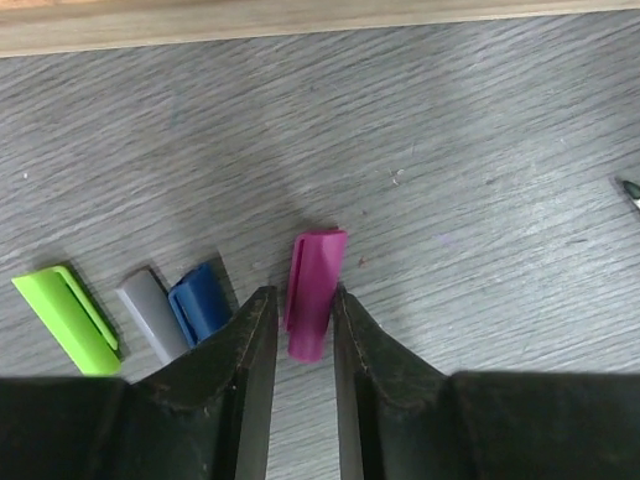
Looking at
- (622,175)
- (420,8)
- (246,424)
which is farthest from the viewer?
(622,175)

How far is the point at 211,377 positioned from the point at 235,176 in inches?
3.04

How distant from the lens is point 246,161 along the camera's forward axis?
14.3 centimetres

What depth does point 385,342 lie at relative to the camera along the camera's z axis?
0.327 feet

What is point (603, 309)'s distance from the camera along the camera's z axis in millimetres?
150

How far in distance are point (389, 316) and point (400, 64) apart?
0.245 ft

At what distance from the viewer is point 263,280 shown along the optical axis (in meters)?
0.152

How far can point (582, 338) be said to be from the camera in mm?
153

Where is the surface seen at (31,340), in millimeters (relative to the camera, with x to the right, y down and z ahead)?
(-98, 34, 160)

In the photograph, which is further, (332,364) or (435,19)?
(332,364)

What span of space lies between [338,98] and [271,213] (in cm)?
3.9

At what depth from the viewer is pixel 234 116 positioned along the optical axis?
140 mm

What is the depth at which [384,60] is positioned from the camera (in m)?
0.135

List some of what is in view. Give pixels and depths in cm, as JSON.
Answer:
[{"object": "table", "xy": [508, 193], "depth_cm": 14.3}, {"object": "grey cap", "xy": [150, 314], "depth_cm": 14.5}, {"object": "green cap", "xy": [68, 321], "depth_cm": 14.7}, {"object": "pink cap", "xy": [316, 286], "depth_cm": 14.2}, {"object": "blue cap", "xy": [201, 302], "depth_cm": 14.3}]

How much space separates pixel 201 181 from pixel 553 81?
0.104m

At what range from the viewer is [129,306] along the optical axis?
0.144 metres

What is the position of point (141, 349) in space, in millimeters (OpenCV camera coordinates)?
(-59, 36, 160)

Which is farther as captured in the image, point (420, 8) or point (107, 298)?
point (107, 298)
